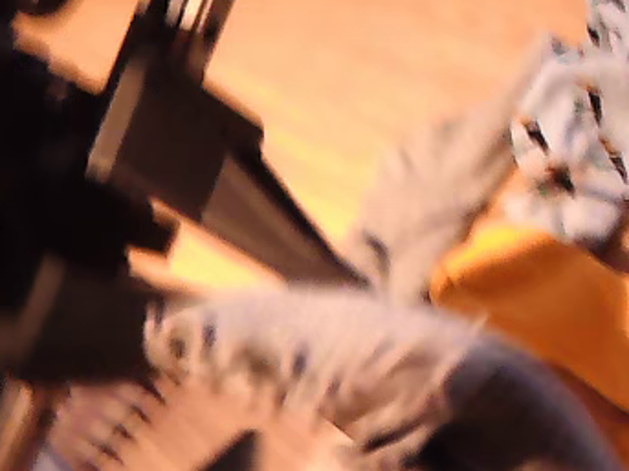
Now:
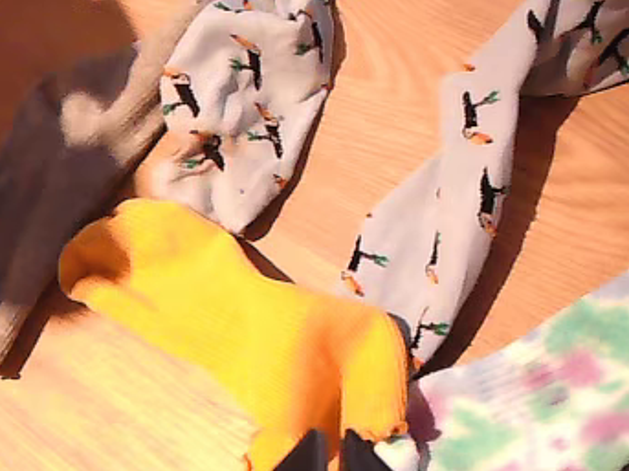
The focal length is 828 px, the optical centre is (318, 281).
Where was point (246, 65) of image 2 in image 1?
[588, 107]
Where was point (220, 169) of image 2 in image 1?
[573, 198]
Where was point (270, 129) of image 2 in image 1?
[614, 160]
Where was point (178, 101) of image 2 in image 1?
[531, 145]
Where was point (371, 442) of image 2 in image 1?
out of view
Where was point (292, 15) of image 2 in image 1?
out of view
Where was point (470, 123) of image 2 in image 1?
out of view
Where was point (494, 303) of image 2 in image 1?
out of view
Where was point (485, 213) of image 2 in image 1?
out of view
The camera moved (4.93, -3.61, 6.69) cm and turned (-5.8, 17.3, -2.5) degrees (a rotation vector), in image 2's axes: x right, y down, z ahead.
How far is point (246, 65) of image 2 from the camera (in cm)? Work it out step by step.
Match in image 1: (588, 107)
Lens distortion: small
Without the rotation = (588, 107) rotated by (5.8, -17.3, 2.5) degrees = (341, 35)
Disparity in x = 341 − 246 = 95 px
Pixels from centre = 341 − 318 = 23 px
Depth = (focal length × move right − pixels from centre × move ahead) / disparity = (828 × 4.93 − 23 × 6.69) / 95 = (4082.04 − 153.87) / 95 = 3928.17 / 95 = 41.3 cm
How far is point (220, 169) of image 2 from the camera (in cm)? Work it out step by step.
Match in image 1: (573, 198)
Lens distortion: small
Without the rotation = (573, 198) rotated by (5.8, -17.3, 2.5) degrees = (322, 123)
Disparity in x = 322 − 220 = 102 px
Pixels from centre = 322 − 318 = 4 px
Depth = (focal length × move right − pixels from centre × move ahead) / disparity = (828 × 4.93 − 4 × 6.69) / 102 = (4082.04 − 26.76) / 102 = 4055.28 / 102 = 39.8 cm
